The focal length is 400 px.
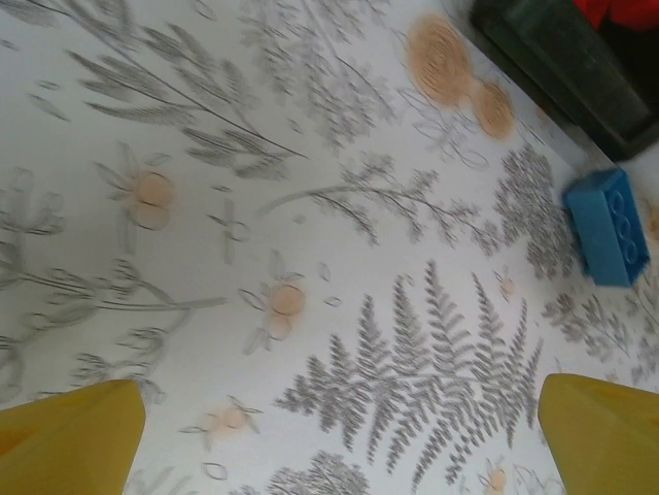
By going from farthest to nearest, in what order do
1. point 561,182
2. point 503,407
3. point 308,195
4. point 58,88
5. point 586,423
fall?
point 561,182, point 503,407, point 308,195, point 58,88, point 586,423

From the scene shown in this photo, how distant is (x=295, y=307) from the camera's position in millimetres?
147

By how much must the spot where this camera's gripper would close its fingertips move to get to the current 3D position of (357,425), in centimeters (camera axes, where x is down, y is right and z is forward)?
(3.7, 0.8, 6.7)

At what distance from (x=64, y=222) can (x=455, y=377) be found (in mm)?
169

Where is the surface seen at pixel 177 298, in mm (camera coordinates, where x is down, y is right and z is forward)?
(16, -49, 126)

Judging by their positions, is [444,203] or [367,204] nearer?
[367,204]

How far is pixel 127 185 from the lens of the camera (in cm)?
11.9

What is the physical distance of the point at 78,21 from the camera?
0.369 feet

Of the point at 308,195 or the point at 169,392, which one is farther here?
the point at 308,195

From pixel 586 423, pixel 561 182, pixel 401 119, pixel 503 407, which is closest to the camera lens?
pixel 586 423

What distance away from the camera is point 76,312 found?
112mm

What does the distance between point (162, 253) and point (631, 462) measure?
123 mm

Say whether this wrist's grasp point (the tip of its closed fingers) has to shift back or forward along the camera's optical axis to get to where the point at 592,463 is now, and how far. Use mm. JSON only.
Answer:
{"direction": "back", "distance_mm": 17}

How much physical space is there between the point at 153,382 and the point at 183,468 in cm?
3.1

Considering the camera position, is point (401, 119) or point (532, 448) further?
point (532, 448)

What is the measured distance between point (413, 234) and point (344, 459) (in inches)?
3.79

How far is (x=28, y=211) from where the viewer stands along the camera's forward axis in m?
0.11

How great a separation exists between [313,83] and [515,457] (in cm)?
21.3

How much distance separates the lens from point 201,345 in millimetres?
130

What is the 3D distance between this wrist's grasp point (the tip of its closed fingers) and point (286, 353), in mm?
55

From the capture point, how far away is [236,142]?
0.445 feet

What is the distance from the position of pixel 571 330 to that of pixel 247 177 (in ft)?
0.70

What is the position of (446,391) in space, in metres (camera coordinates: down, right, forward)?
(0.067, 0.053, 0.186)

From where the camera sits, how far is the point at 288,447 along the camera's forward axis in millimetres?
146

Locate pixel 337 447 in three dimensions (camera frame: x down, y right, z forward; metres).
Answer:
(0.078, 0.002, 0.156)

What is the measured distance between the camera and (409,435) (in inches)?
6.89

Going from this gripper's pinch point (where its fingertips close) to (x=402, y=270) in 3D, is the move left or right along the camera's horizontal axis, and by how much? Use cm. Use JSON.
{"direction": "right", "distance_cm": 2.8}
